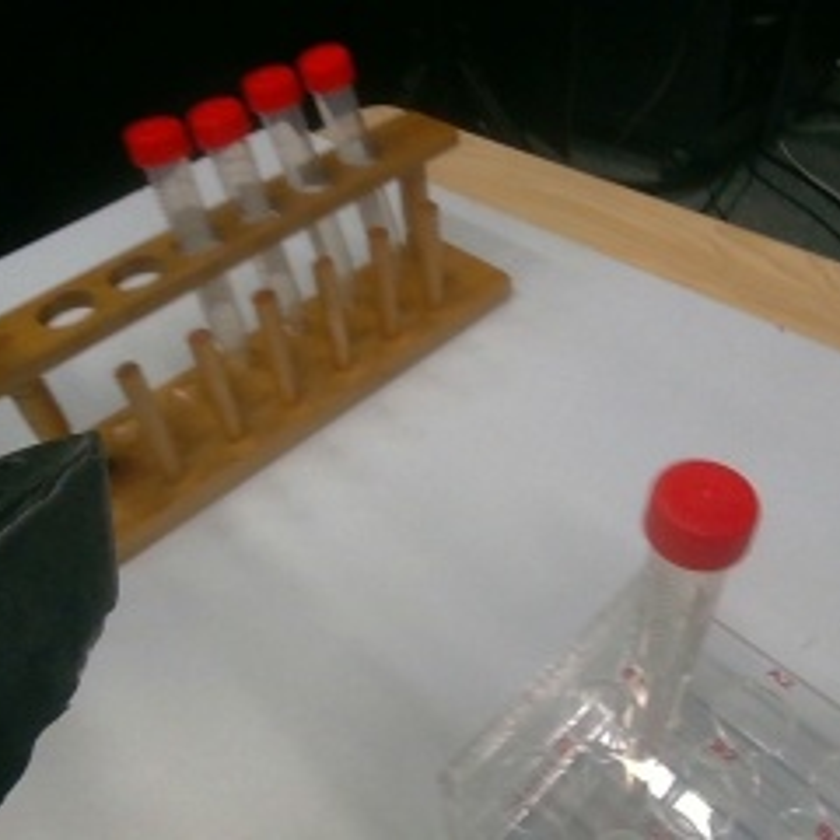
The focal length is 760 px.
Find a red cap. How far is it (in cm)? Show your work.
Pixel: (701, 498)
Edges: (645, 516), (757, 516)
Size in the image = 757 - 645 = 112 px
Physical size: about 2.0 cm
Distance from the camera = focal length * physical size / size in the image = 760 * 2.0 / 112 = 13.6 cm
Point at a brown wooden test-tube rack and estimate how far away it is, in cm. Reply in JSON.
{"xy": [201, 428], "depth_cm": 33.3}
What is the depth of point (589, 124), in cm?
146.1
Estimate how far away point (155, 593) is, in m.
0.295
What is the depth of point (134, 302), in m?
0.287
